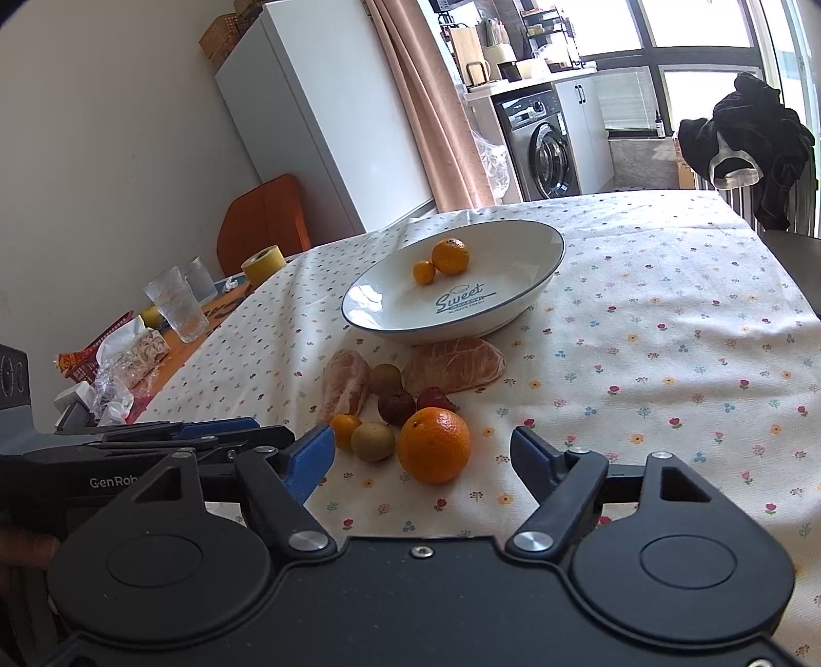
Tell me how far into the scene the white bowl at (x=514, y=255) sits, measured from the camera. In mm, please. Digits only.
365
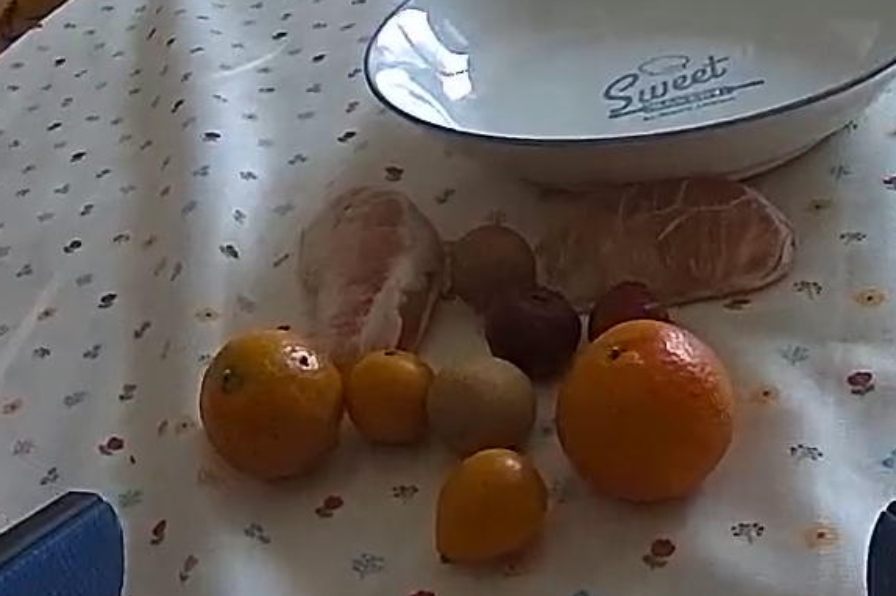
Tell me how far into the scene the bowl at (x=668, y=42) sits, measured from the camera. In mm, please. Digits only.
444
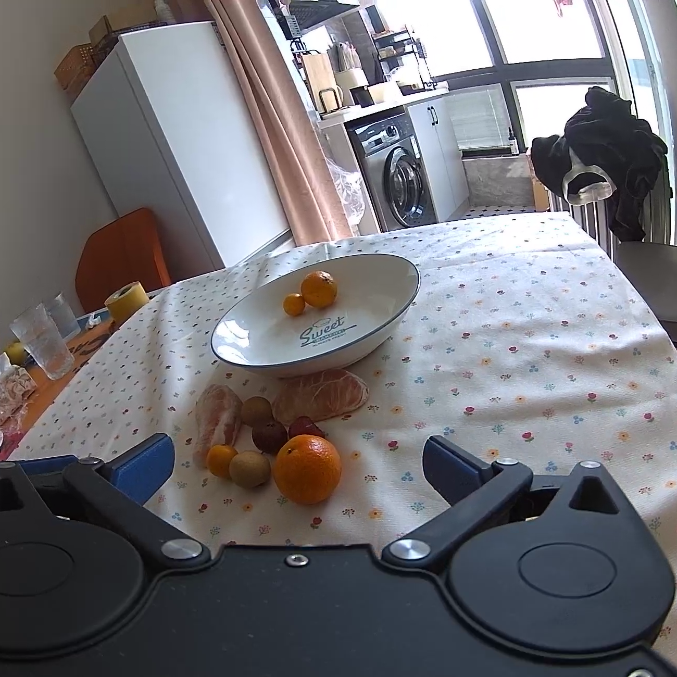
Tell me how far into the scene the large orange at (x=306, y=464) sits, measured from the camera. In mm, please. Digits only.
217
